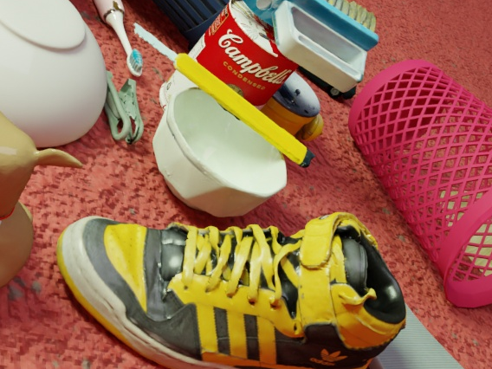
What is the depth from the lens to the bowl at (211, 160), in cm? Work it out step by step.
Edge pixels: (166, 104), (279, 191)
Physical size across the view ~ 11.8 cm
Size in pixels = sqrt((279 - 166)**2 + (191 - 104)**2) = 143 px
Focal length ~ 790 px
Distance from the camera = focal length * physical size / size in pixels = 790 * 11.8 / 143 = 65.2 cm
